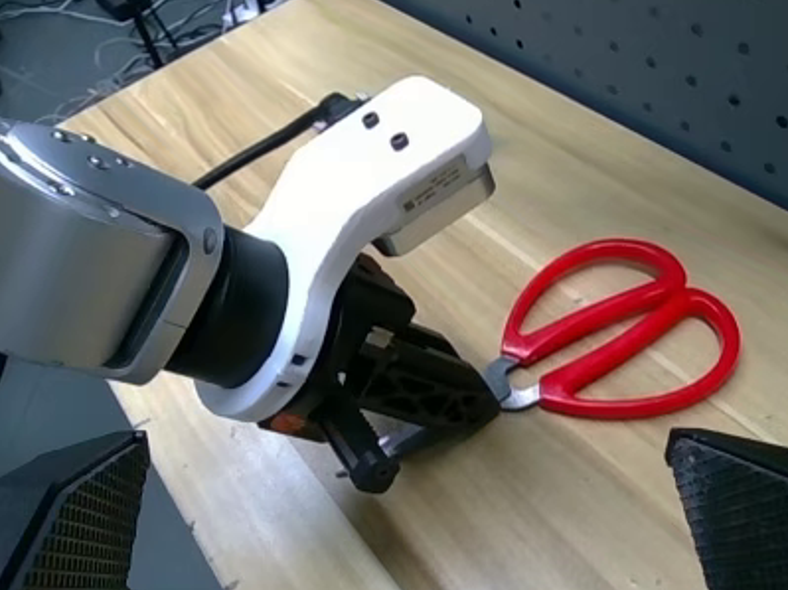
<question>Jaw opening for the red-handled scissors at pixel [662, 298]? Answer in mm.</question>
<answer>90 millimetres.</answer>
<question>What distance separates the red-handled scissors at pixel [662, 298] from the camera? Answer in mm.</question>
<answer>324 millimetres.</answer>
